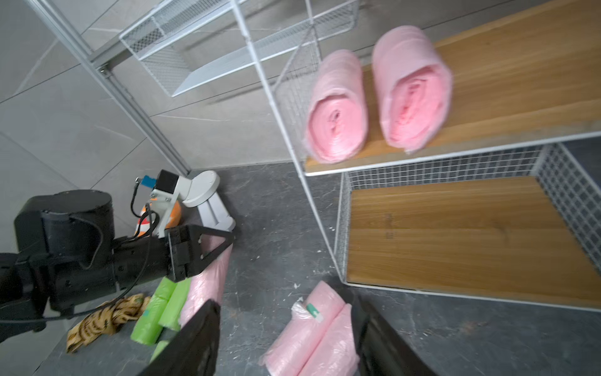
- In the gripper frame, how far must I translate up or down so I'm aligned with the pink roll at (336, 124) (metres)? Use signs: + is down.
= -0.054
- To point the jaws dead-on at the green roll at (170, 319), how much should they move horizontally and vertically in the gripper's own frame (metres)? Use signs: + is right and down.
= [-0.224, 0.291]
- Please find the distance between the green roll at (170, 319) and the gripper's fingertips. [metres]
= 0.412
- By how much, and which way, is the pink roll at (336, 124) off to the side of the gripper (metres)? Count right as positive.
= 0.038
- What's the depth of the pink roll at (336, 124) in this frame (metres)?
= 0.173
